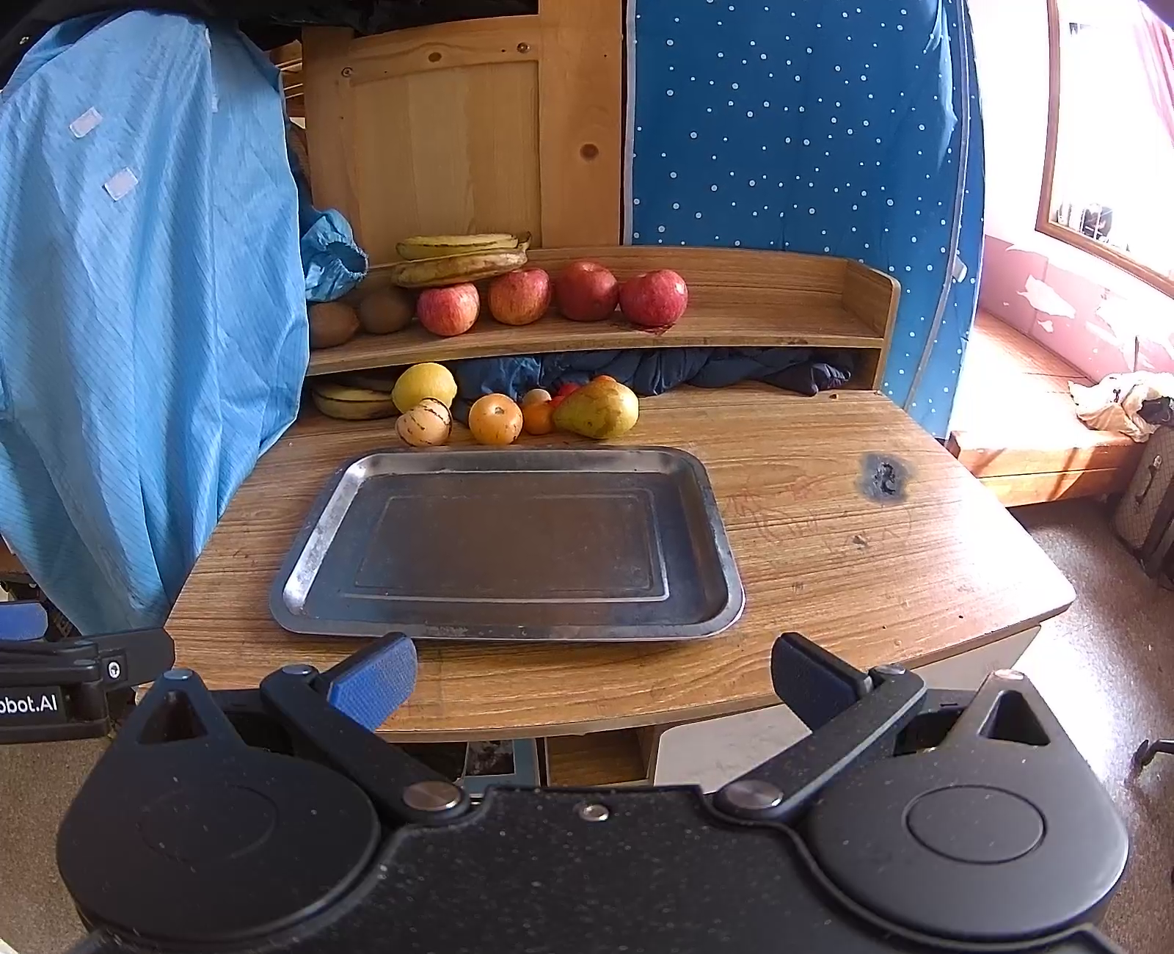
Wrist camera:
Operator: Which one is physically more compact, the striped tan fruit at pixel (x=425, y=425) or the pear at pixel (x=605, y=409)?
Robot: the striped tan fruit
Operator: Is the orange at pixel (x=495, y=419) too wide for fingers limited to a 0.06 m opening?
Robot: no
Operator: Relative to the pear, tell me if the striped tan fruit at pixel (x=425, y=425) is right or left in the image.
Robot: left
Operator: how far and which way, in camera directions (left/right, up/down, forward/back), is the striped tan fruit at pixel (x=425, y=425) from the metal tray at pixel (x=601, y=544)?
Robot: 0.150 m left; 0.097 m up; 0.072 m forward
